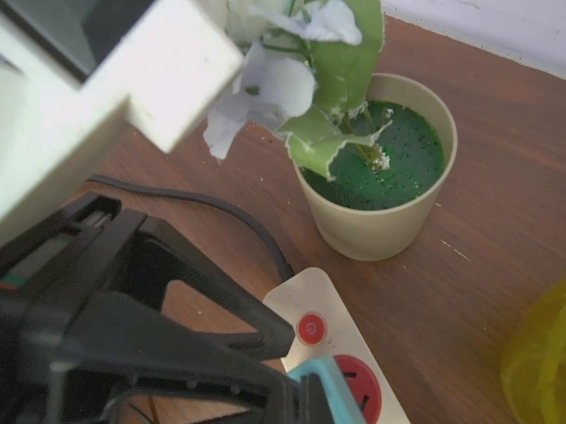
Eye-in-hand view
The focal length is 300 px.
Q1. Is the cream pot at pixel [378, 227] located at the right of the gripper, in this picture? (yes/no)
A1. yes

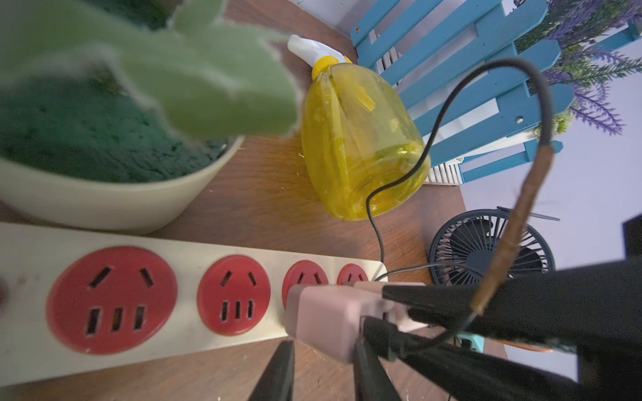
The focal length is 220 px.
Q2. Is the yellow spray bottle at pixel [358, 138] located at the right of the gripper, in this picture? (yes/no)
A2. yes

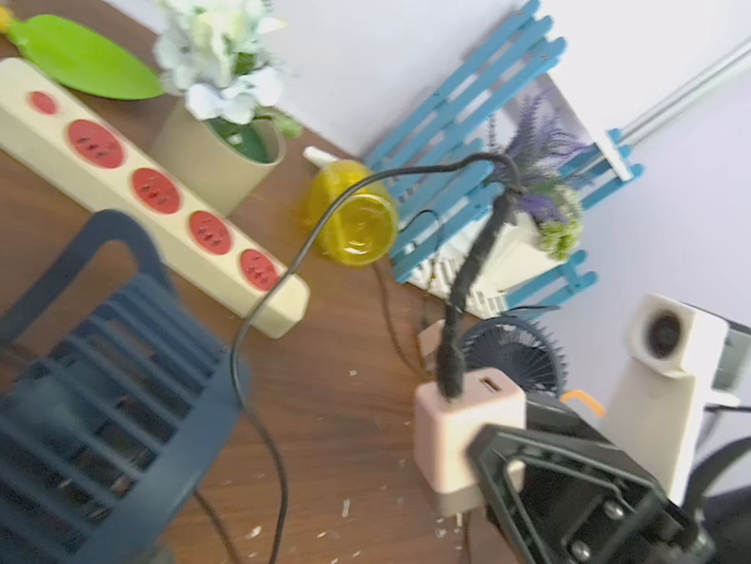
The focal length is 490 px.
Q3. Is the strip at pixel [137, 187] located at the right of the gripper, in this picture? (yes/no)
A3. no

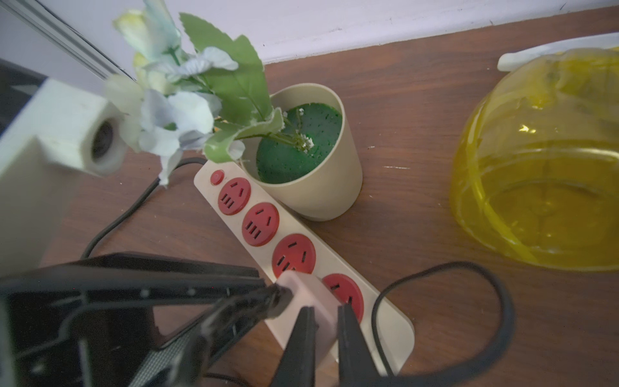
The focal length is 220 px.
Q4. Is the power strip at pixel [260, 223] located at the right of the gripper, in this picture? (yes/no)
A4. no

